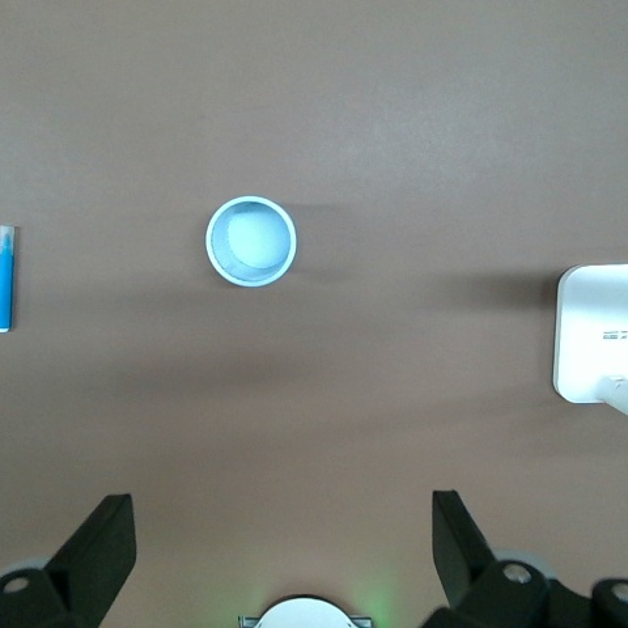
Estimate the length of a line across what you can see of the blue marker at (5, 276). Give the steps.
Physical size: about 13.2 cm
Edge pixels: (3, 333), (7, 225)
Apparent size = sqrt((7 - 3)^2 + (333 - 225)^2) = 108 px
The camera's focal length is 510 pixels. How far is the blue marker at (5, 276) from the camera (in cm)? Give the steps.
Depth = focal length * physical size / apparent size = 510 * 13.2 / 108 = 62.3 cm
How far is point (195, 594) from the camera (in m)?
0.71
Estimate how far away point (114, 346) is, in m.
0.63
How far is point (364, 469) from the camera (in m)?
0.66
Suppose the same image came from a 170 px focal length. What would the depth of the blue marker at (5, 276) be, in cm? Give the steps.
Depth = focal length * physical size / apparent size = 170 * 13.2 / 108 = 20.8 cm
